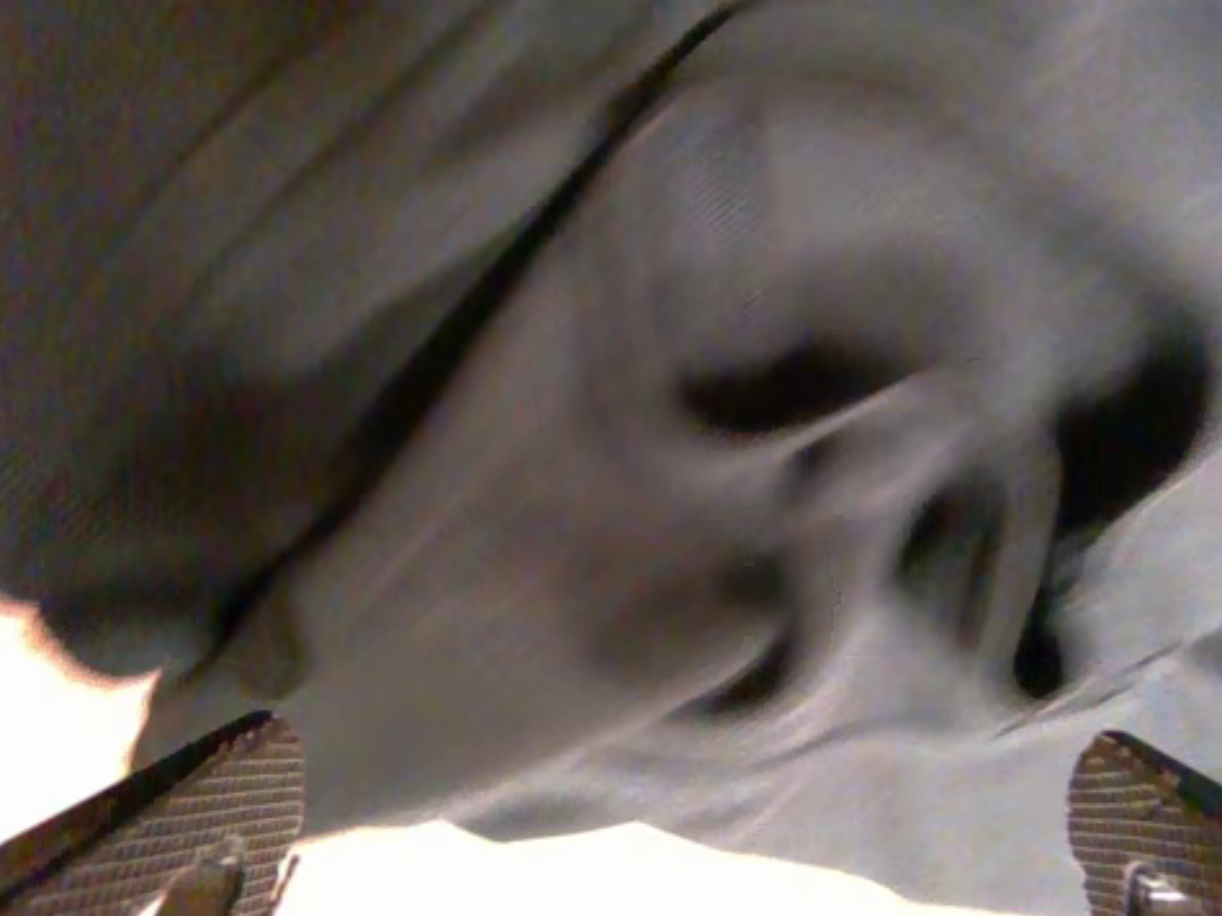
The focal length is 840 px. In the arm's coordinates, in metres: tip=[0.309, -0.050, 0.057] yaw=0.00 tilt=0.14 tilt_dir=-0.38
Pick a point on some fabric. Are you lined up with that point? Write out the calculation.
Fabric: pixel (749, 412)
Where the gripper would land: (640, 472)
Offset right in the picture ≈ 0.020 m
Offset up in the picture ≈ 0.010 m
Picture right, in the arm's axes = (cos(yaw), sin(yaw)) = (cos(0.00), sin(0.00)) = (1.000, 0.000)
Picture up, in the arm's axes = (-sin(yaw), cos(yaw)) = (0.000, 1.000)
Move = offset right * picture right + offset up * picture up = 0.020 * (1.000, 0.000) + 0.010 * (0.000, 1.000) = (0.020, 0.010) m
New position = tip + move = (0.309, -0.050) + (0.020, 0.010) = (0.329, -0.040) m
Length of the move = sqrt(0.020^2 + 0.010^2) = 0.022 m
Lined up (within 0.02 m)? 0.022 >= 0.02, so no
